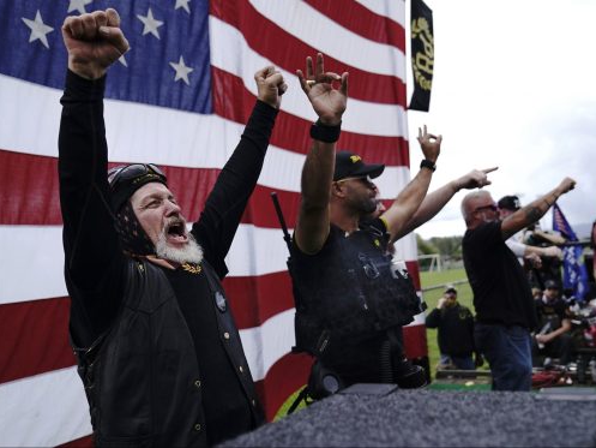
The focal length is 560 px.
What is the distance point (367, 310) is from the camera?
2427 mm

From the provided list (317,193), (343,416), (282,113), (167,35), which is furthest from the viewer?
(282,113)

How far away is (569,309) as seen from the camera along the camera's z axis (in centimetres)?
813

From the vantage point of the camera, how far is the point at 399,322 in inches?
100

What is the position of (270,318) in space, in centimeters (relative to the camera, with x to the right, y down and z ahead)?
(-18, 62, 368)

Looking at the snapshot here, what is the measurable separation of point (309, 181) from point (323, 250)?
38 cm

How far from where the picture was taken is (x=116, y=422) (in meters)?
1.50

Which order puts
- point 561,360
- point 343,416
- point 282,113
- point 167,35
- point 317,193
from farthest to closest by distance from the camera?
point 561,360
point 282,113
point 167,35
point 317,193
point 343,416

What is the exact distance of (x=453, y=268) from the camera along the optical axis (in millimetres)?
73033

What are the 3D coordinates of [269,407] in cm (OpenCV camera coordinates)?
(-18, 114, 348)

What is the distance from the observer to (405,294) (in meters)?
2.63

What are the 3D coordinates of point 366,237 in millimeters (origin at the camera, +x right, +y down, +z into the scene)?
(336, 65, 2734)

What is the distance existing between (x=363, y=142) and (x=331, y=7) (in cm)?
118

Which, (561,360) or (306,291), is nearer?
(306,291)

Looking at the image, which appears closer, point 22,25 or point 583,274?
point 22,25

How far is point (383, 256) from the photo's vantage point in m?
2.69

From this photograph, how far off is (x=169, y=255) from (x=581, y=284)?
11144 mm

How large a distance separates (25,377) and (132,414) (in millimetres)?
1072

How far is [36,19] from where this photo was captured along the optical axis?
2507 mm

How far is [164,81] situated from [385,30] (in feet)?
10.2

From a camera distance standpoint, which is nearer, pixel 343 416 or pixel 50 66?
pixel 343 416

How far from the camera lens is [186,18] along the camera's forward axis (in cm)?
323

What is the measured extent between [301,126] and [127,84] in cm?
165
